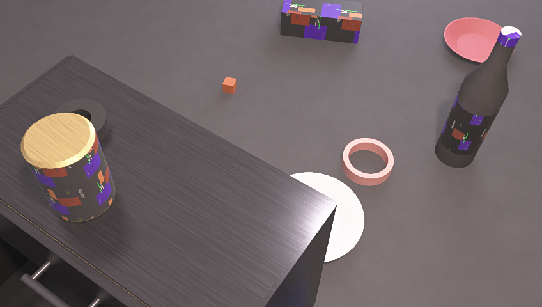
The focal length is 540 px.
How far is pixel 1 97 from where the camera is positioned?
1.131 m

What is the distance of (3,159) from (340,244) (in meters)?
0.538

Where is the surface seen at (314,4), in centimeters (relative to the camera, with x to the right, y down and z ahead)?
(10.1, -34.3, 124.1)

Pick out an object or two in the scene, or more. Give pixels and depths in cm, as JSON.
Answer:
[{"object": "bottle", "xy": [477, 104], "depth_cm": 91.1}, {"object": "box", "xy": [322, 20], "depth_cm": 122.2}, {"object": "block", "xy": [229, 85], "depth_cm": 113.5}, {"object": "can", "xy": [69, 165], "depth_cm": 53.5}]

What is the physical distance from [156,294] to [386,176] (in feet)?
1.863

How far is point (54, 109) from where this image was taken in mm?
720

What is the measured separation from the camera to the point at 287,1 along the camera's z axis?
124.4 centimetres

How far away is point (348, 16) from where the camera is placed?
1215 millimetres

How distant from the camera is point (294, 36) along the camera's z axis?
50.07 inches

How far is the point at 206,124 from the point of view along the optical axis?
1.098 meters

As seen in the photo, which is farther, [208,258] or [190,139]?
[190,139]

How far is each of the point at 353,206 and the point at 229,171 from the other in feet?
1.209

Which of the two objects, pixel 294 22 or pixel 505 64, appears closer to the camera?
pixel 505 64

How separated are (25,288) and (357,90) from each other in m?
0.744

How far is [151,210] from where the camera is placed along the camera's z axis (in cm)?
62.7

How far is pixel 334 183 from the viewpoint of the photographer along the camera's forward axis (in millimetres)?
993

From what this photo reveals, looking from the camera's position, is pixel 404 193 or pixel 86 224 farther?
pixel 404 193

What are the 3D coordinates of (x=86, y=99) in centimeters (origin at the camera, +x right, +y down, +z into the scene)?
(-24.2, -7.1, 70.7)
